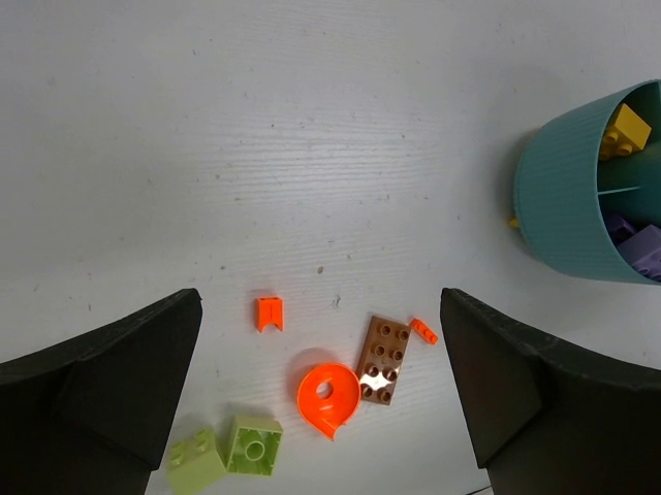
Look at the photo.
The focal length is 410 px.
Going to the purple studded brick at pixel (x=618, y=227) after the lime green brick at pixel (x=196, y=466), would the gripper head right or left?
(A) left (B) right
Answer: B
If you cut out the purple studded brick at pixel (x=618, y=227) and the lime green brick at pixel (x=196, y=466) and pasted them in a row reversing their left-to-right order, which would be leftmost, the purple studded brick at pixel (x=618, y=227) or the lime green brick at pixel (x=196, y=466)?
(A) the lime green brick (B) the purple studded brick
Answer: B
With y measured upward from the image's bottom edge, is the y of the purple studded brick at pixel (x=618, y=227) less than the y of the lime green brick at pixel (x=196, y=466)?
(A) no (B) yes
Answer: A
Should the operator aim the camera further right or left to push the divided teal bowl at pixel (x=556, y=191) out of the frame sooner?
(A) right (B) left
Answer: B
